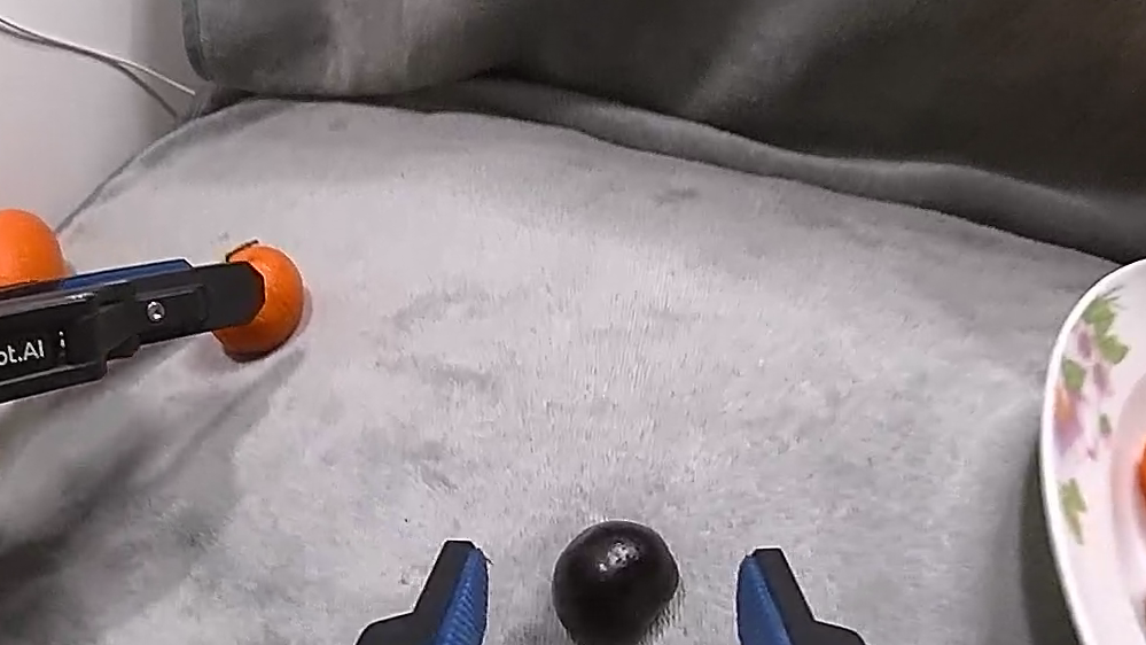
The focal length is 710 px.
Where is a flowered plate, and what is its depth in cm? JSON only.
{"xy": [1106, 396], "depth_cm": 13.9}
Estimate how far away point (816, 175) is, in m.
0.25
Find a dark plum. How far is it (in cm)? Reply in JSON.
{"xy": [615, 585], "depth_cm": 13.2}
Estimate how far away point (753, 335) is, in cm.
19.4
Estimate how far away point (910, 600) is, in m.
0.14
